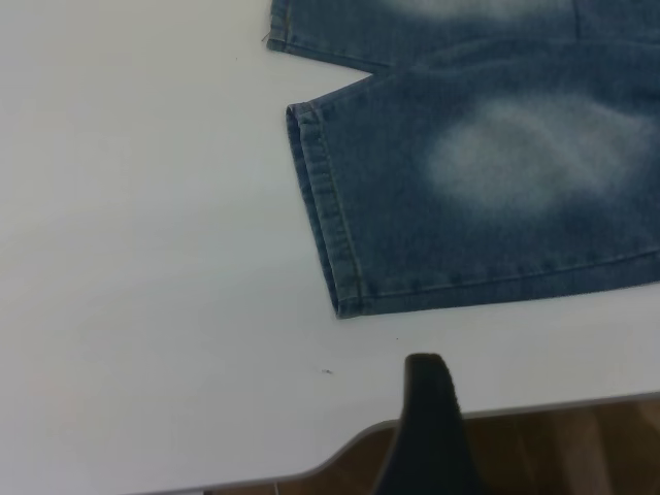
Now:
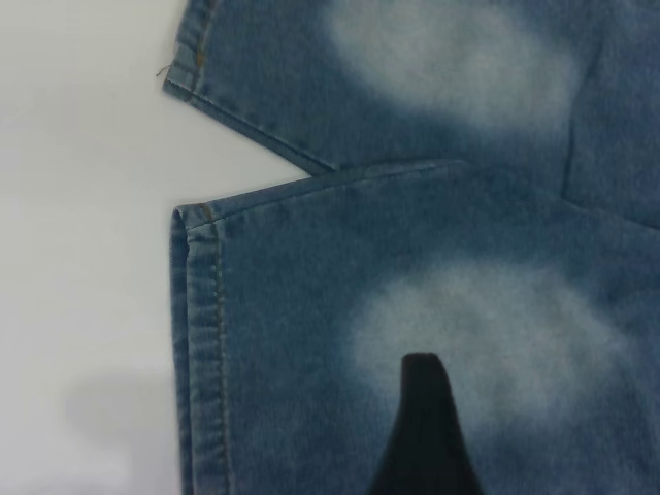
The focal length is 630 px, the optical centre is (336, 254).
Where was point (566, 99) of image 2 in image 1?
out of view
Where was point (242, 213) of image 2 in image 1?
[333, 103]
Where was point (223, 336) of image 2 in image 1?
[334, 178]
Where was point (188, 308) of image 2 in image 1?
[306, 165]
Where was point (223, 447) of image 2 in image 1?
[347, 244]
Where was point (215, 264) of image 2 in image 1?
[320, 137]
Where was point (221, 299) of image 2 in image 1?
[328, 157]
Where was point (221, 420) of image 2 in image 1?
[342, 228]
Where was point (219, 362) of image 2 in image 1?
[334, 194]
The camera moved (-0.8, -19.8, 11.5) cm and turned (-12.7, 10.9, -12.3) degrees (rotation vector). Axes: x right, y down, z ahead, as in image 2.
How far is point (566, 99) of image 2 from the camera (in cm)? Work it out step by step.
In image 1: out of view, so can't triangulate
Estimated depth ~ 36.1 cm
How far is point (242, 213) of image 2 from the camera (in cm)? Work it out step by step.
In image 1: (333, 103)
Lens distortion: small
Without the rotation = (333, 103) rotated by (12.7, -10.9, 12.3) degrees = (259, -69)
Disparity in y = -69 - 213 = -282 px
Pixels from centre = -69 - 254 = -323 px
Depth = (focal length * move down - pixels from centre * move ahead) / disparity = (630 * (-19.8) - (-323) * 11.5) / (-282) = (-12474 - (-3714.5)) / (-282) = -8759.5 / (-282) = 31.1 cm
